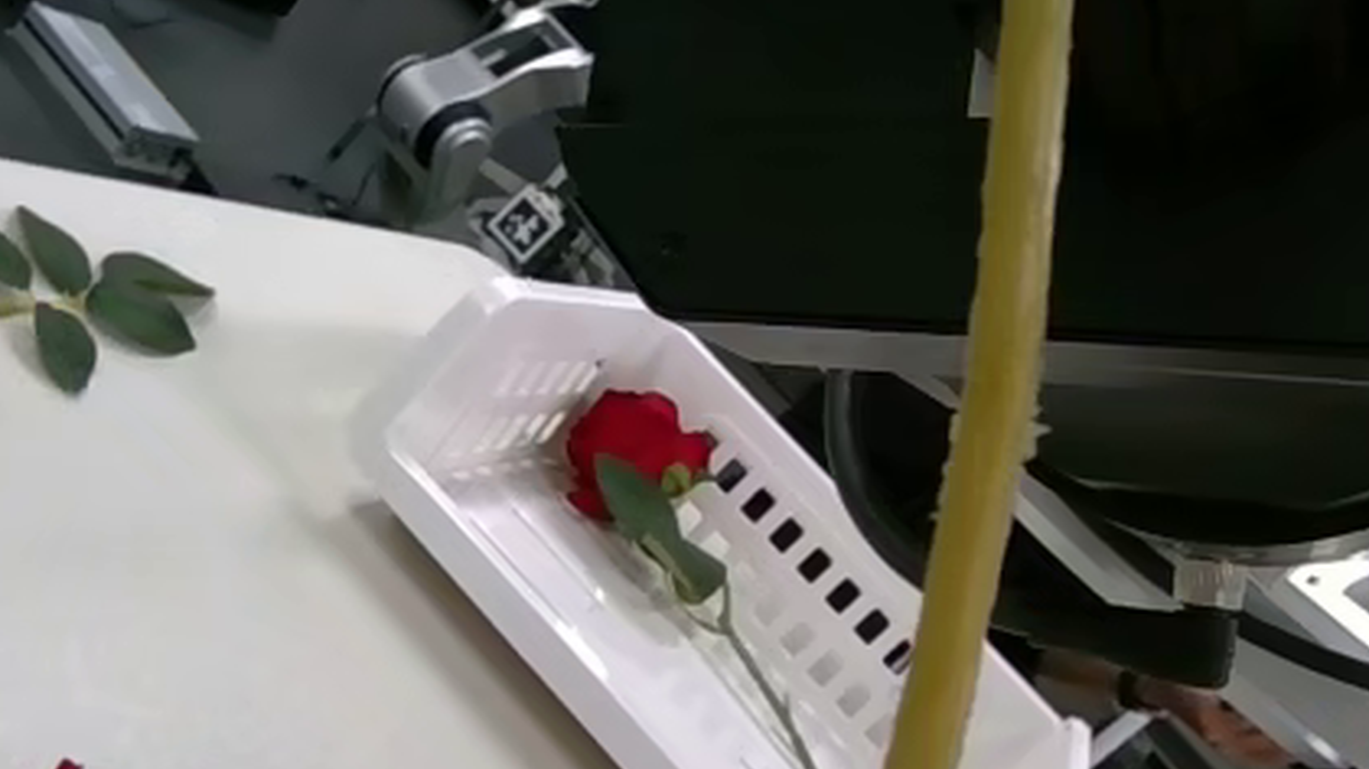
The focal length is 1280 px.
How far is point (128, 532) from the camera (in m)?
0.465
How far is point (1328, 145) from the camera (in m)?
0.097
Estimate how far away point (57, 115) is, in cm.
240.6
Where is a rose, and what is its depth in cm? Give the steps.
Pixel: (647, 431)
Opposite edges: (568, 456), (708, 456)
Size in the image = 708 - 568 = 140 px
Real size ≈ 8.1 cm
Distance = focal length * real size / size in the image = 1280 * 8.1 / 140 = 74.1 cm
